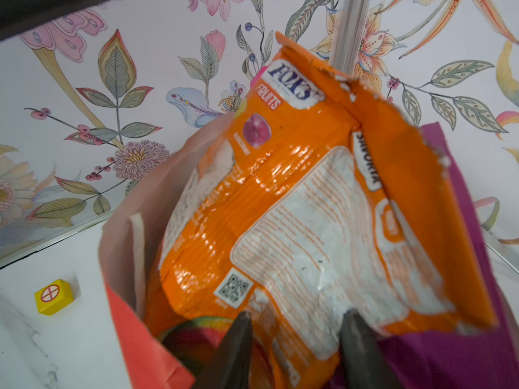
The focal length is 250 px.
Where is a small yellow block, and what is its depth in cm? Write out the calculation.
Location: (54, 296)
Edges: (47, 286), (60, 309)
Apparent size = √((60 − 47)² + (309 − 286)²) = 26 px
True size ≈ 3.3 cm
Distance from the camera = focal length × true size / apparent size = 250 × 3.3 / 26 = 31.7 cm
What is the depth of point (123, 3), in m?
0.286
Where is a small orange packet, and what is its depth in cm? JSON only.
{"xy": [353, 177], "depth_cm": 9.0}
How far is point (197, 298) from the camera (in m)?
0.095
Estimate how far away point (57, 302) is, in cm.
31.9
